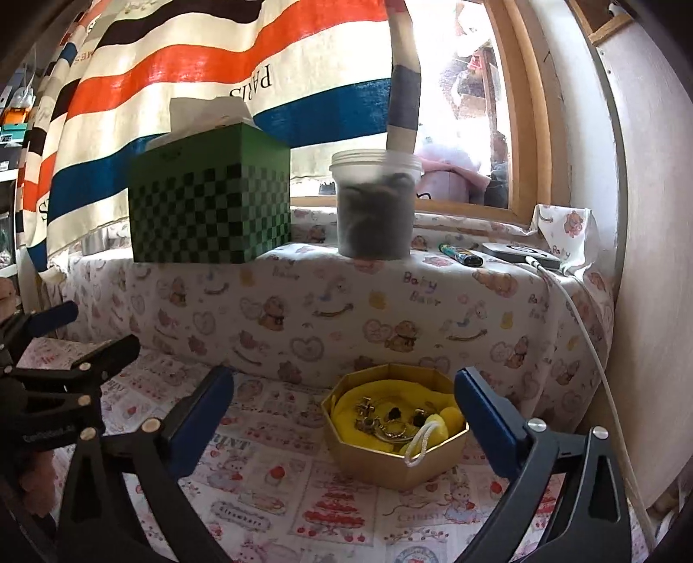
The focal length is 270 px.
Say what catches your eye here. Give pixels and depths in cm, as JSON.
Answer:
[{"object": "gold octagonal box", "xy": [394, 445], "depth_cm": 18.2}, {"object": "cloth-draped ledge", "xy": [303, 299], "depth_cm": 25.4}, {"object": "translucent tub", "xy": [374, 207], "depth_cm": 23.6}, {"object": "lighter", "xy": [461, 257], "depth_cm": 24.4}, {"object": "green checkered tissue box", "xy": [208, 207], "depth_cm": 21.6}]

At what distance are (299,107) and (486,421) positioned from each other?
339mm

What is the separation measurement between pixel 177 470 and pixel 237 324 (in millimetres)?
234

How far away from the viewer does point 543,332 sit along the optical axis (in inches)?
8.32

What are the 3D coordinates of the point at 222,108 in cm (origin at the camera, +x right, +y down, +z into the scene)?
(-14.4, -21.7, 23.4)

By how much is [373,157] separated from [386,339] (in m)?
0.171

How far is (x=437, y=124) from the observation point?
1.199 feet

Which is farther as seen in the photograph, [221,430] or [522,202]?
[522,202]

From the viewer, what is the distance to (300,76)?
0.749 ft

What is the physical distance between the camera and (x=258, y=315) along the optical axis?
26.7cm

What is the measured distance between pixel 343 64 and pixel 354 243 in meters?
0.199

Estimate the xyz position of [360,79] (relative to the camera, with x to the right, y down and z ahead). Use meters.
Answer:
(0.016, -0.220, 0.209)

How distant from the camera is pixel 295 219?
0.342m

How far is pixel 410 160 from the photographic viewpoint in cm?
21.9

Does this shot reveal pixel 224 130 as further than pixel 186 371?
No

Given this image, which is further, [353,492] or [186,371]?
[186,371]

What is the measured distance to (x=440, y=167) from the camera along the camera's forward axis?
0.372m

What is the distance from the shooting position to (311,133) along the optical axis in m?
0.275
